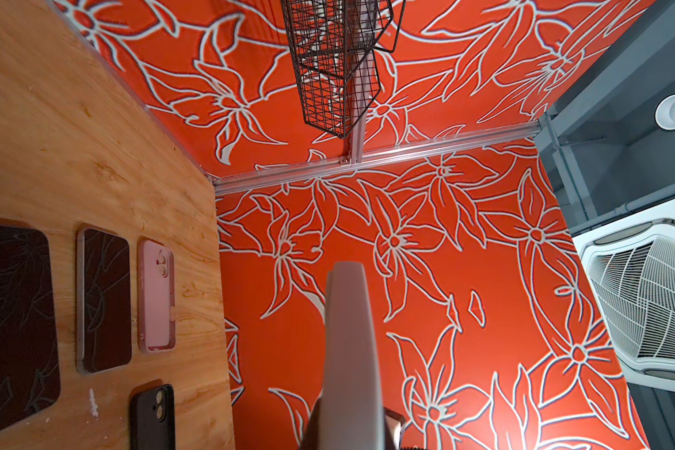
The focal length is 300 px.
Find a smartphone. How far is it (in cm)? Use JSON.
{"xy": [104, 299], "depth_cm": 33.9}
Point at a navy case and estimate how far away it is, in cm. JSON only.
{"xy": [5, 326], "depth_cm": 23.5}
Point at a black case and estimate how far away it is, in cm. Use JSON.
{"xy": [153, 449], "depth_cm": 37.7}
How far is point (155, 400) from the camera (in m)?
0.403
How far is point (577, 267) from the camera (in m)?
0.793
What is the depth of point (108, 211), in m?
0.380
